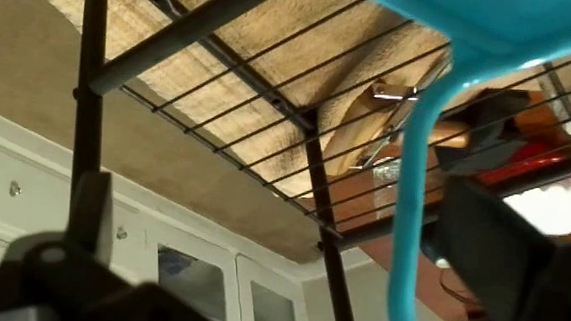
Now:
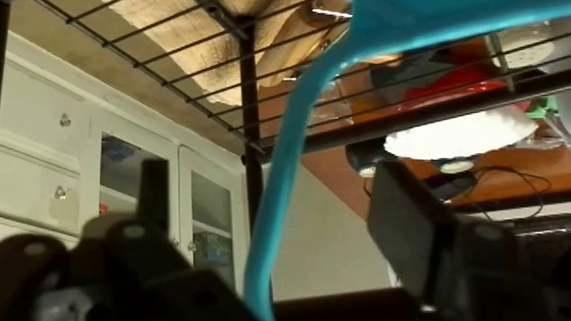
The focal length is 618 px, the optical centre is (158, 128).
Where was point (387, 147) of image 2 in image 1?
hidden
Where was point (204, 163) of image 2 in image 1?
[263, 273]
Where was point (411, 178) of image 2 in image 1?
moved
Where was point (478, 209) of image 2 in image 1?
hidden
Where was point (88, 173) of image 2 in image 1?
hidden
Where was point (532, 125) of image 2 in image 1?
out of view
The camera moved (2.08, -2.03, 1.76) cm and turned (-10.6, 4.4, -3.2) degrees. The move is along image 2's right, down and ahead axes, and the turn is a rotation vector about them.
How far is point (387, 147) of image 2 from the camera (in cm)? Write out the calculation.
In image 1: hidden, so can't triangulate
Estimated depth ~ 72.4 cm
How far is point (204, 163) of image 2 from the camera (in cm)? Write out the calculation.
In image 1: (263, 273)
Lens distortion: small
With the camera's turn undone = (263, 273) rotated by (10.6, -4.4, 3.2) degrees = (208, 159)
Parallax in x = 208 - 204 = 4 px, too small to triangulate
Estimated depth ~ 284.5 cm
